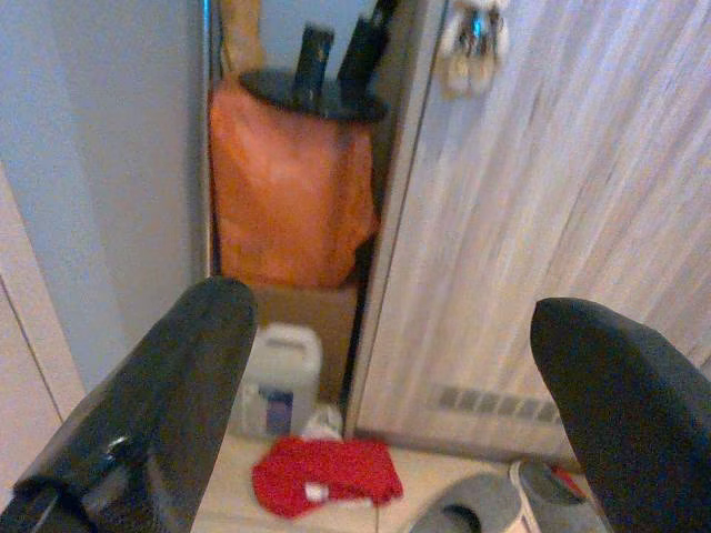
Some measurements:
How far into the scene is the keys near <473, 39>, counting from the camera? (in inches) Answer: 16.7in, roughly.
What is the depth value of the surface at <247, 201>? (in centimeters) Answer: Roughly 68.2cm.
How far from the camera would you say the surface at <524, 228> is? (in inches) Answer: Close to 22.9in.
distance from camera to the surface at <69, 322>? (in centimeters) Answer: Approximately 41.3cm.
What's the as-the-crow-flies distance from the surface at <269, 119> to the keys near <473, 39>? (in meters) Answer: I'd say 0.305m.
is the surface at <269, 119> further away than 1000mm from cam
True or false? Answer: false
